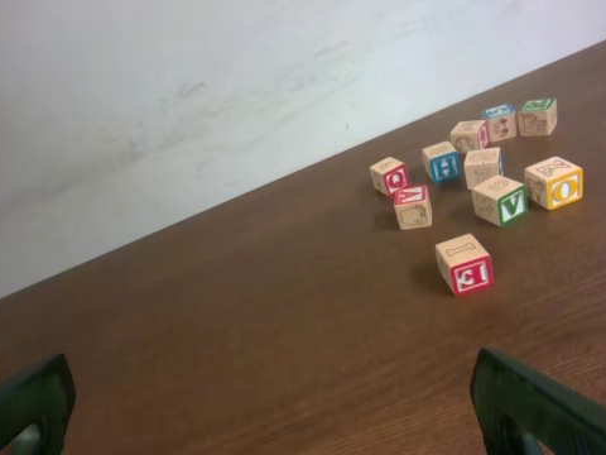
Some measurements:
In terms of distance to the camera, between the spot at (345, 285) and the spot at (77, 268) the larger belongs to the spot at (77, 268).
Ranking the spot at (3, 397) and the spot at (57, 91) by depth, the farther comes out as the spot at (57, 91).
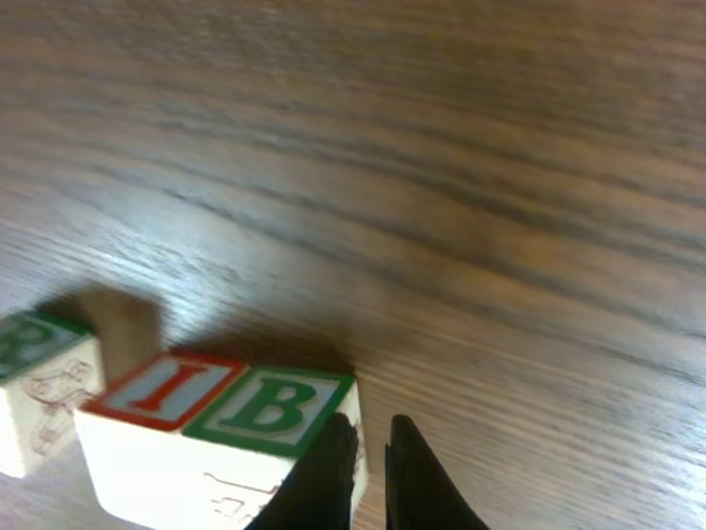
In terms of distance to the camera, between the spot at (316, 445) and the spot at (86, 329) the larger belongs to the spot at (86, 329).
Ranking the spot at (283, 156) and the spot at (62, 281) by depth, the farther comes out as the spot at (62, 281).
